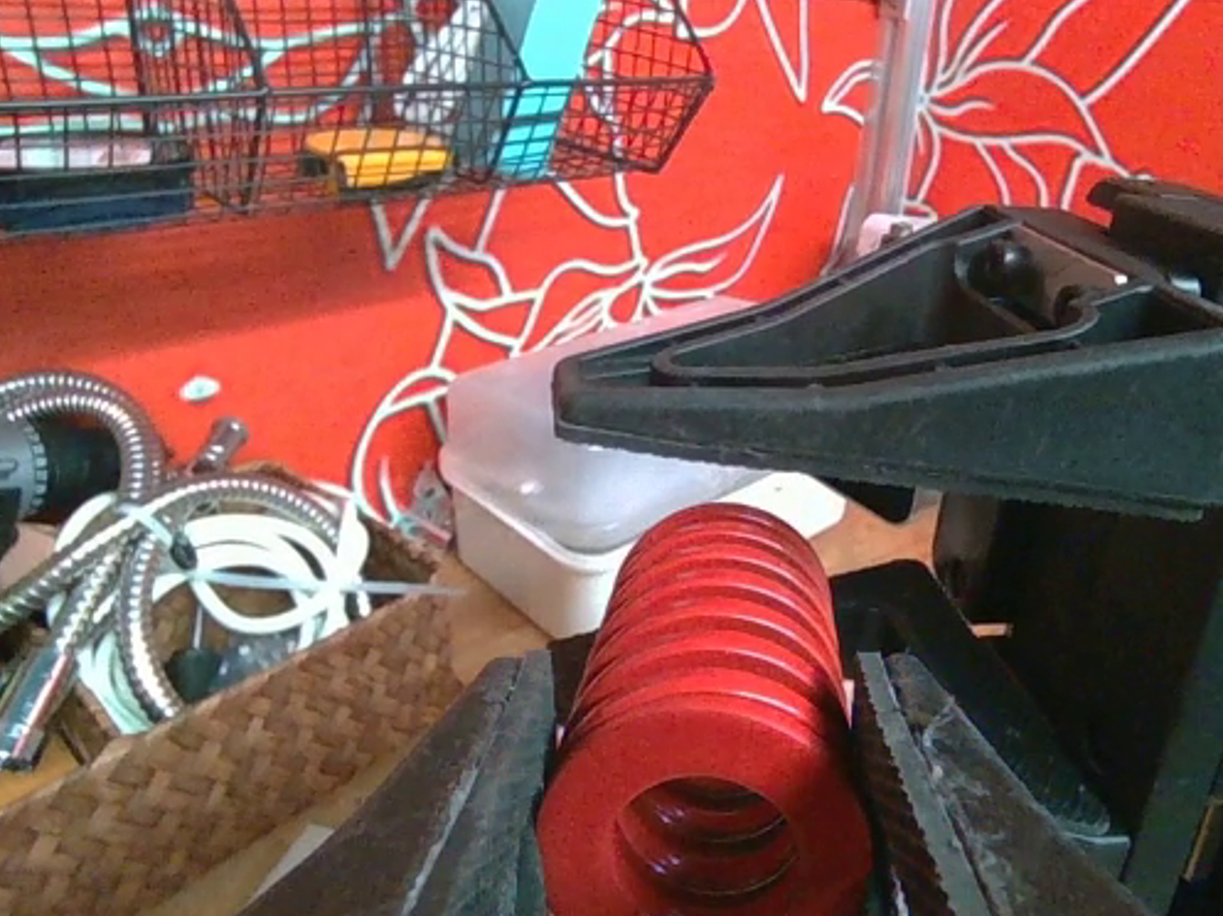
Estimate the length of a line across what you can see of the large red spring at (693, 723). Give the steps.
Actual size ≈ 2.5 cm
Edge pixels: (569, 723), (847, 723)
Size in the image = 847 - 569 = 278 px
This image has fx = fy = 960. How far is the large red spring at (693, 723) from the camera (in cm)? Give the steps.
Distance from the camera = focal length × actual size / size in the image = 960 × 2.5 / 278 = 8.6 cm
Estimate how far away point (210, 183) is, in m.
0.382
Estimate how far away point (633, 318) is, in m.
0.754
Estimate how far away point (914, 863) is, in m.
0.066
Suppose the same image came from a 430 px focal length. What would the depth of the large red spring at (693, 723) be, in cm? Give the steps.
Distance from the camera = focal length × actual size / size in the image = 430 × 2.5 / 278 = 3.9 cm
